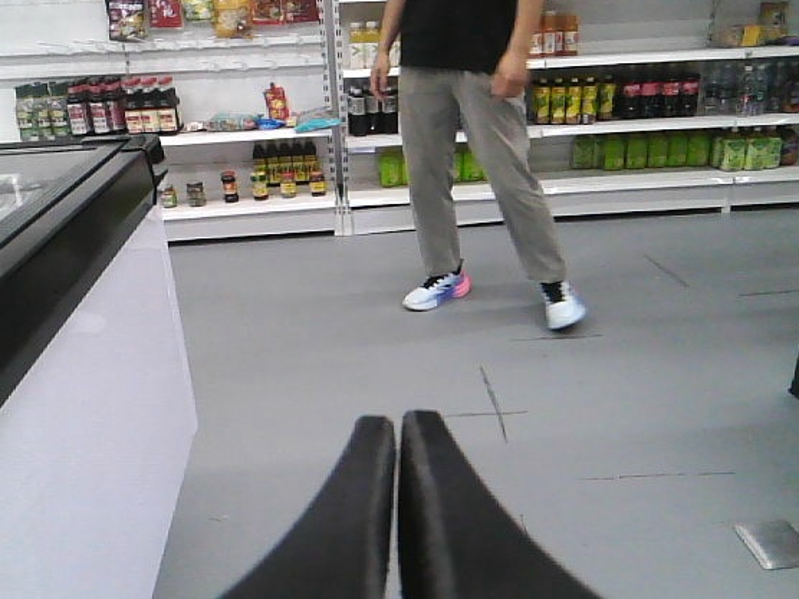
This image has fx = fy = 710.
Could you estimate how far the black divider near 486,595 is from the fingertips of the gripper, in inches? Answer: 2 in
